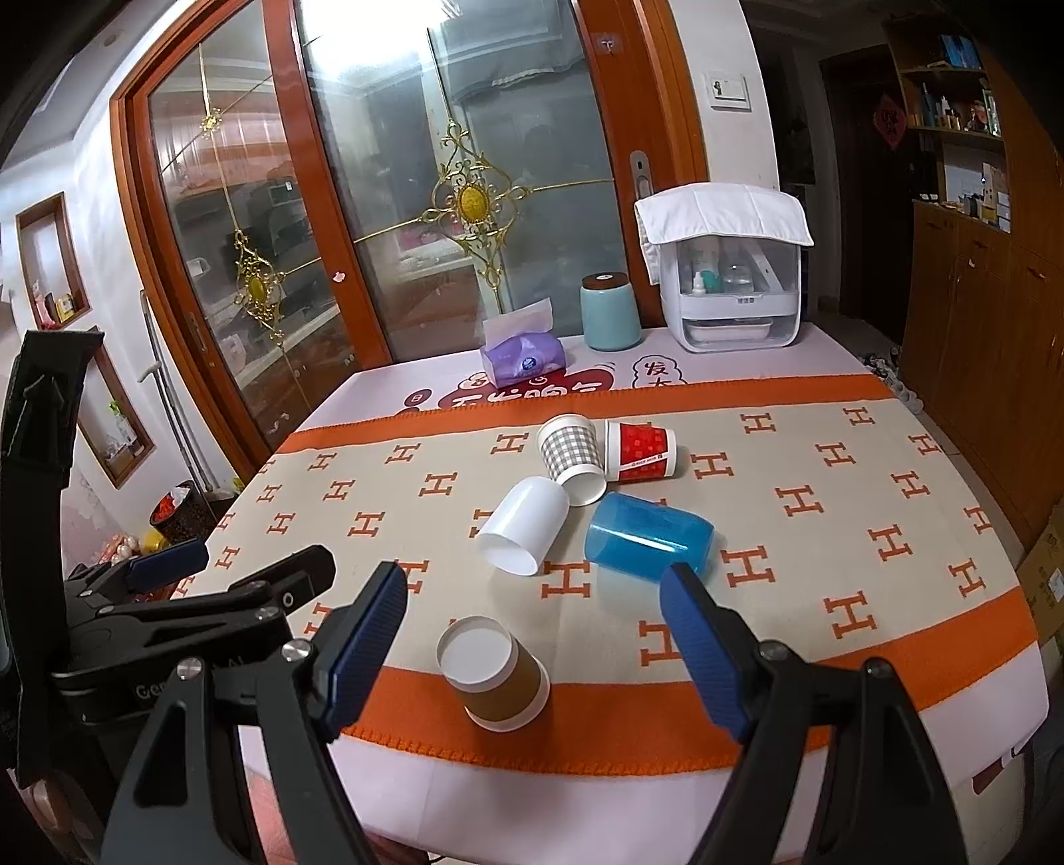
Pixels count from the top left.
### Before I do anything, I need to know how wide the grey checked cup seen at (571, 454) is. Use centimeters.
Looks like 6.1 cm.

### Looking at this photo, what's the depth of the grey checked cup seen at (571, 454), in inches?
Maybe 16.8 in.

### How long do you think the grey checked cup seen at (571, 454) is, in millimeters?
Best guess, 105 mm.

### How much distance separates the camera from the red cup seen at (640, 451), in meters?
It's about 0.422 m away.

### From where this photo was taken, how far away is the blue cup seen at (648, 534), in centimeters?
It's roughly 32.8 cm from the lens.

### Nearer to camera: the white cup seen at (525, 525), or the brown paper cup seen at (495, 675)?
The brown paper cup is in front.

